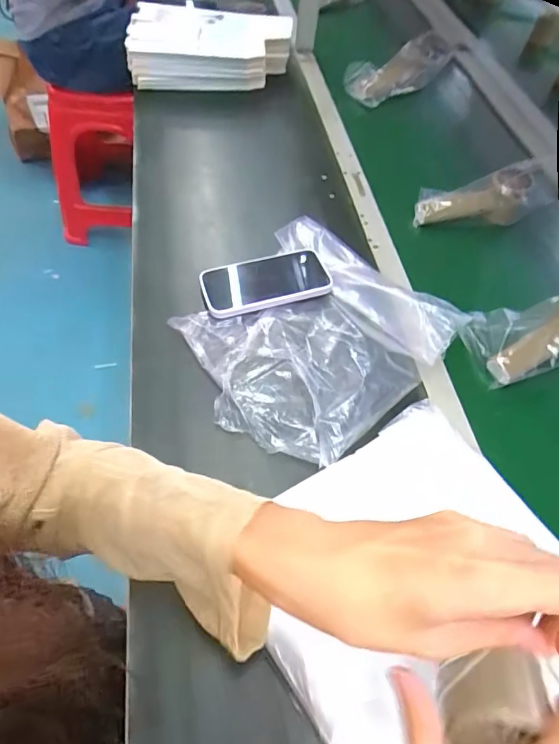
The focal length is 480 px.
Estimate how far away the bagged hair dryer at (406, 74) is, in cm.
84.1
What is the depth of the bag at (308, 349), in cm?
52.3
